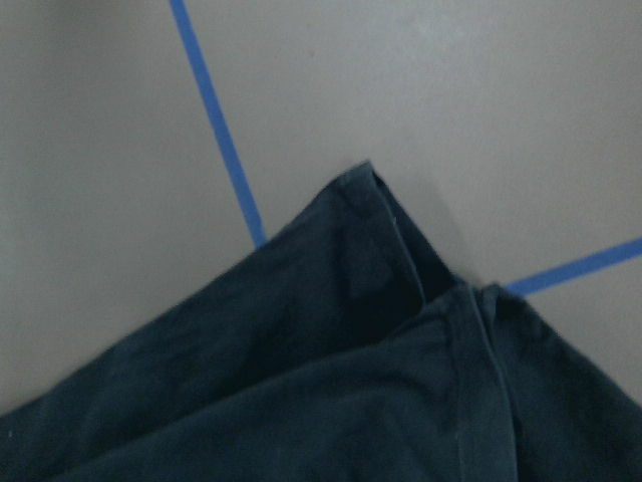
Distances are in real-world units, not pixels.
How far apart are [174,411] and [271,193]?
5.70 inches

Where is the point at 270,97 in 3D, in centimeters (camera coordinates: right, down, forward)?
(-3.4, -9.3, 30.5)

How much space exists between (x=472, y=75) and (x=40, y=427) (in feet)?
1.141

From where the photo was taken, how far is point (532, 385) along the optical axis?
25.4 cm

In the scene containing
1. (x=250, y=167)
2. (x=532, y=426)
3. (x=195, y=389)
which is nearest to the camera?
(x=532, y=426)

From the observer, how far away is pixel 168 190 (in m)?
0.305

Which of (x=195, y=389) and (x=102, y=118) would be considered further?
(x=102, y=118)

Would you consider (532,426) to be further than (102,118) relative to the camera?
No

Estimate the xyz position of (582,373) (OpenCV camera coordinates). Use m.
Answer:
(0.139, 0.071, 0.248)

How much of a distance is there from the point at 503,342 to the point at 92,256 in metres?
0.260

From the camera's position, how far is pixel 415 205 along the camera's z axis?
28.3 centimetres

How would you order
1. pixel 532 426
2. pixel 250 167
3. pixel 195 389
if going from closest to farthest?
pixel 532 426, pixel 195 389, pixel 250 167

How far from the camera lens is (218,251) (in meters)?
0.294

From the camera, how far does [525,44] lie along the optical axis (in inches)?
11.27

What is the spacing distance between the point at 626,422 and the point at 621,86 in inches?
7.48

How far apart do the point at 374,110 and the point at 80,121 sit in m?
0.202

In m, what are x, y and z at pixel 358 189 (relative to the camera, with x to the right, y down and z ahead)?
(0.022, -0.030, 0.281)

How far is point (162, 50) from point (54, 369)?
22.3 centimetres

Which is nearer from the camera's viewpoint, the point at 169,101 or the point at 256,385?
the point at 256,385

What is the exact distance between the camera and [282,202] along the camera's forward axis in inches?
11.54

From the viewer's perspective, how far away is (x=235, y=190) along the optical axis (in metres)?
0.298

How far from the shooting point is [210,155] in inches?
11.97

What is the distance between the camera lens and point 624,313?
10.18 inches
